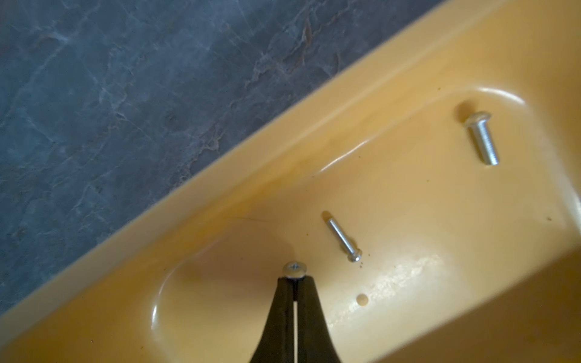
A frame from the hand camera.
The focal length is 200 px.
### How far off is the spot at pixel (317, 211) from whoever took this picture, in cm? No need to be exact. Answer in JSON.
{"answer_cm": 10}

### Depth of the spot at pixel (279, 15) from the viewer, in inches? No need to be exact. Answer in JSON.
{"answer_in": 4}

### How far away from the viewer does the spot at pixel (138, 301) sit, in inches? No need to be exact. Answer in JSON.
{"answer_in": 4}

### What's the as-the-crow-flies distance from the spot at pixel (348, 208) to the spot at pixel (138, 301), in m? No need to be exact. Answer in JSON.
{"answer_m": 0.12}

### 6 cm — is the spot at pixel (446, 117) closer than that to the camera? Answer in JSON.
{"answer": false}

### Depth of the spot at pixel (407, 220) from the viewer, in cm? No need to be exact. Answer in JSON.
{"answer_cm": 10}

